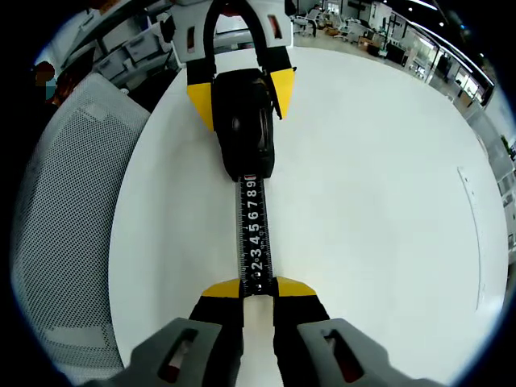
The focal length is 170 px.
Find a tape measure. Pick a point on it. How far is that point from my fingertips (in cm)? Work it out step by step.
Where the fingertips would meet: at (265, 277), depth ≈ 12.5 cm
Tape measure: at (251, 210), depth ≈ 13.6 cm
Forward = object depth − fingertip depth = 13.6 − 12.5 = 1.1 cm
Right of the fingertips ≈ -1.1 cm
Down from the fingertips ≈ -5.3 cm
Straight-line distance = √(forward² + right² + down²) = √(1.1² + (-1.1)² + (-5.3)²) = 5.5 cm
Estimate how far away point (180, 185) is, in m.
0.17
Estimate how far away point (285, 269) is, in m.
0.13
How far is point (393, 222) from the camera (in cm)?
13.5
